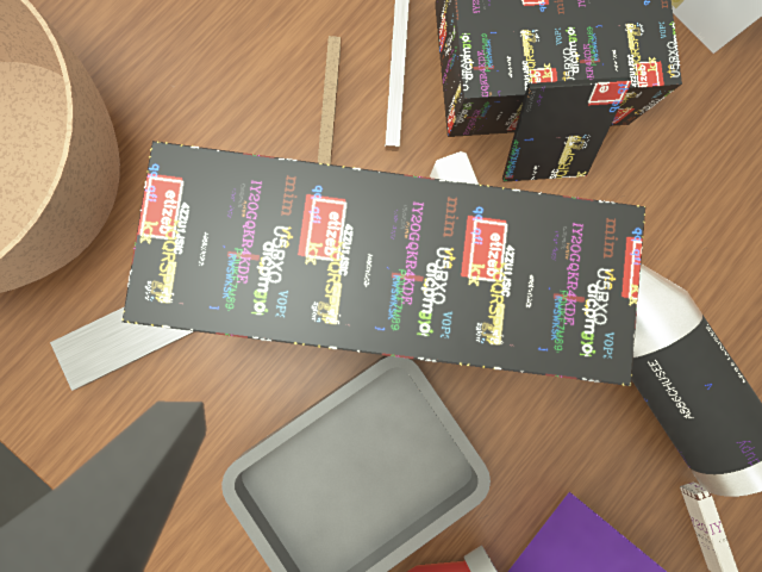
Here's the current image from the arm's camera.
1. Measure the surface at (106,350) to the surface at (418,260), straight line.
23.3 cm
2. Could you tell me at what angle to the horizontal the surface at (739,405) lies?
10 degrees
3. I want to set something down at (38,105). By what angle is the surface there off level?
0 degrees
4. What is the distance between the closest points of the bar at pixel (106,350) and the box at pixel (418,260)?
1.6 cm
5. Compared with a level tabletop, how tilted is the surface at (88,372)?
1 degree
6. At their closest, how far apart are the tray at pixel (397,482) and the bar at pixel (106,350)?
8.4 cm
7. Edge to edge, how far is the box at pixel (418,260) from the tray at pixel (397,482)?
0.5 cm
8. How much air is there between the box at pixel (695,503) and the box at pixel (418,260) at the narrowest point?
13.2 cm
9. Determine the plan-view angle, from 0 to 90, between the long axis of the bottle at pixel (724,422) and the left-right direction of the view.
58 degrees
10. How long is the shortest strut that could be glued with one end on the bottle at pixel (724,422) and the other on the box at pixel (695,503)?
0.5 cm
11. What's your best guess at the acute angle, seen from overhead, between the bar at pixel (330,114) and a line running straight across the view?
86 degrees
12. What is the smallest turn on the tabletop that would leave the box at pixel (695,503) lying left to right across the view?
73 degrees
